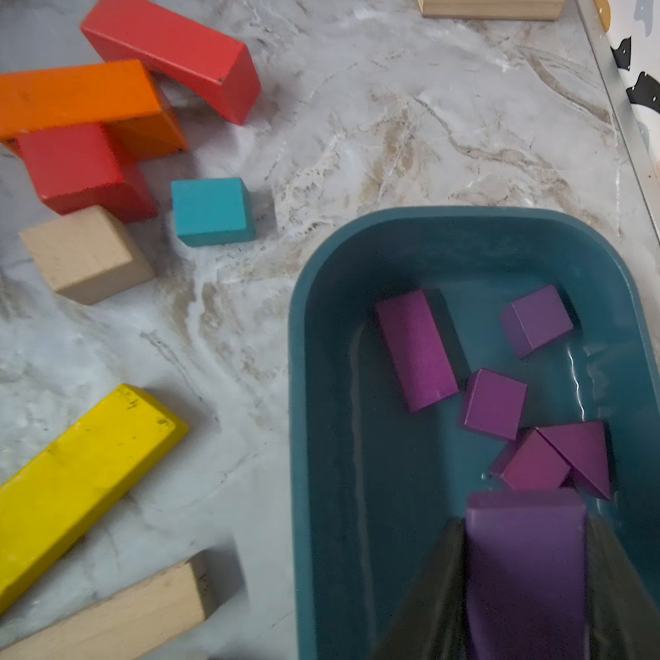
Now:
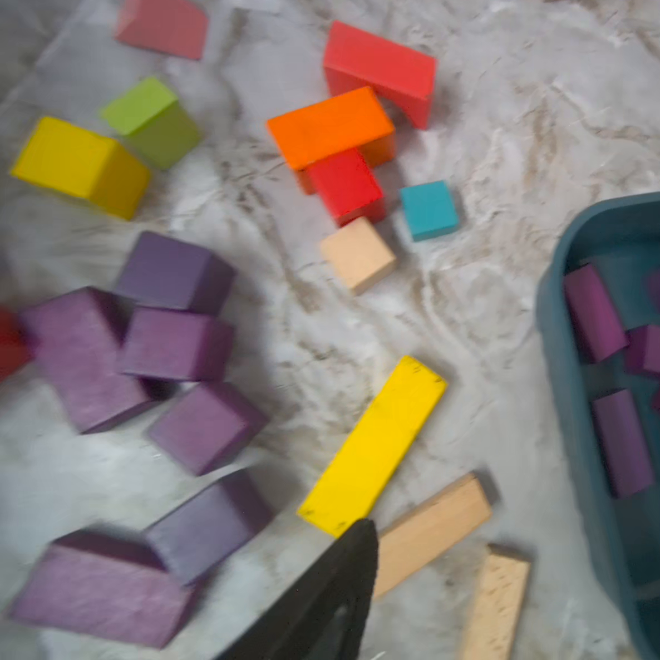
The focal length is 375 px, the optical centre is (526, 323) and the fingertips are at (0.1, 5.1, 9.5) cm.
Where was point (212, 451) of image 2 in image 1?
out of view
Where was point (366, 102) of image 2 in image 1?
[128, 75]
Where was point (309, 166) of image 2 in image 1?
[20, 136]
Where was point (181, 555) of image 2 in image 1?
out of view
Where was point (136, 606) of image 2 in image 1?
out of view
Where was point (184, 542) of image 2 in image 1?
out of view
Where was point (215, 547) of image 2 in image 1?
out of view
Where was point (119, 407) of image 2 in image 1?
out of view
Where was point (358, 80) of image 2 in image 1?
[126, 51]
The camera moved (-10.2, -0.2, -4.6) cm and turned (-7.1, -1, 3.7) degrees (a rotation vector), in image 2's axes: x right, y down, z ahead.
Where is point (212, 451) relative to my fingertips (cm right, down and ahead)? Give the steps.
Match in image 1: out of view, so can't triangulate
Depth by eye: about 16.7 cm
Right of the camera: about -14.0 cm
Down from the camera: about 5.3 cm
Offset = (right, down, depth) - fingertips = (-14.0, 5.3, 16.7) - (0.1, 5.1, 9.5) = (-14.1, 0.2, 7.2) cm
Between the fingers? no
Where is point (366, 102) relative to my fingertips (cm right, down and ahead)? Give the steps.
Match in image 1: (128, 75)
Lens distortion: small
Corrected for the turn = (128, 75) rotated by (7.1, 1, -3.7) degrees = (89, 37)
Disparity in x = 89 - 366 = -277 px
Pixels from centre = 89 - 526 = -437 px
Depth = (focal length * move right - pixels from centre * move ahead) / disparity = (375 * (-10.2) - (-437) * (-4.6)) / (-277) = (-3825 - 2010.2) / (-277) = -5835.2 / (-277) = 21.1 cm
Right of the camera: about -9.0 cm
Down from the camera: about -11.7 cm
Offset = (right, down, depth) - fingertips = (-9.0, -11.7, 21.1) - (0.1, 5.1, 9.5) = (-9.1, -16.8, 11.6) cm
Between the fingers? no
